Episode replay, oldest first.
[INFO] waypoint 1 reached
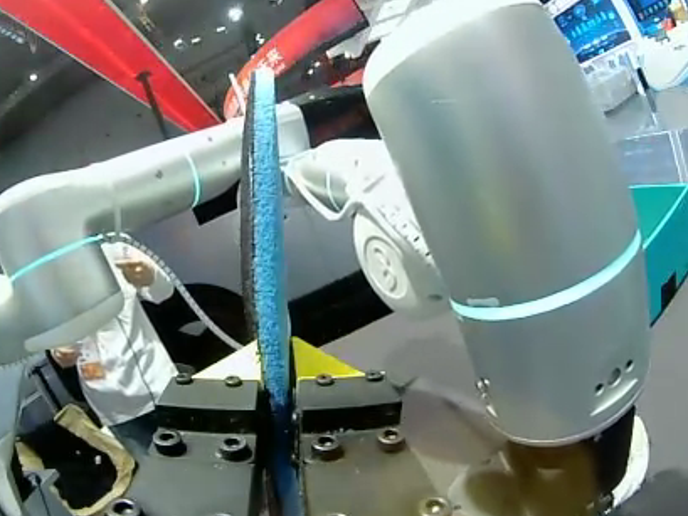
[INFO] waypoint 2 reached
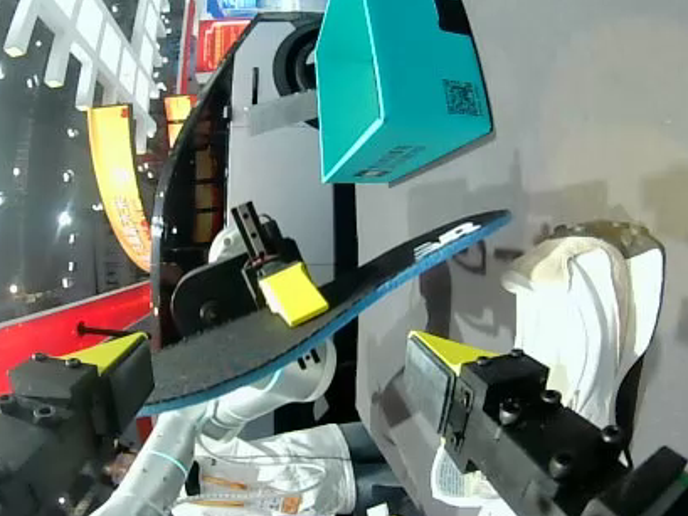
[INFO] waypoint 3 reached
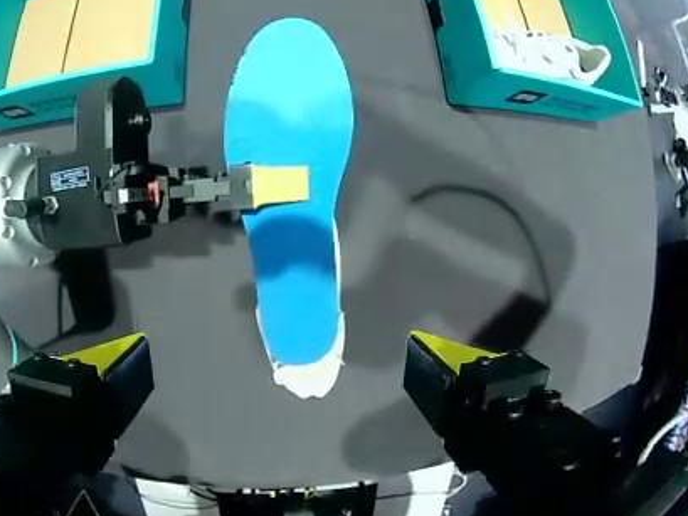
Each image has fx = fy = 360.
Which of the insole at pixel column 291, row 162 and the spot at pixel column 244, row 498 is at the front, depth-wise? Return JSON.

{"answer": "insole at pixel column 291, row 162"}

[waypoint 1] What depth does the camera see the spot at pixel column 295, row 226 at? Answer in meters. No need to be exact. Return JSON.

{"answer_m": 2.6}

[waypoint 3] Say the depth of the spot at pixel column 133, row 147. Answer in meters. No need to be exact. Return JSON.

{"answer_m": 0.2}

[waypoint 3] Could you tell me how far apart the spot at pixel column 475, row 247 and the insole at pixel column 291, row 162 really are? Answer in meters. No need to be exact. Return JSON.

{"answer_m": 0.4}

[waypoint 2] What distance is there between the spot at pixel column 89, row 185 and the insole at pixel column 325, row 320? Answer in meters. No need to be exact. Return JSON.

{"answer_m": 7.5}

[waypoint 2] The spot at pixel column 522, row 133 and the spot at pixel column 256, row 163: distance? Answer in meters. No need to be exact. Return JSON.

{"answer_m": 2.4}

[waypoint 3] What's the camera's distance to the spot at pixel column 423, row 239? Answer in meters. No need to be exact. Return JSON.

{"answer_m": 0.5}

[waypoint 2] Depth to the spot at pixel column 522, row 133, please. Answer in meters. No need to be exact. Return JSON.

{"answer_m": 0.3}

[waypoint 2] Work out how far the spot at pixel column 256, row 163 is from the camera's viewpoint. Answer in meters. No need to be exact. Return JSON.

{"answer_m": 2.5}

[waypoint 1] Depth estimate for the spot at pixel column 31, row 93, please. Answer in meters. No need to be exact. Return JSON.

{"answer_m": 4.0}

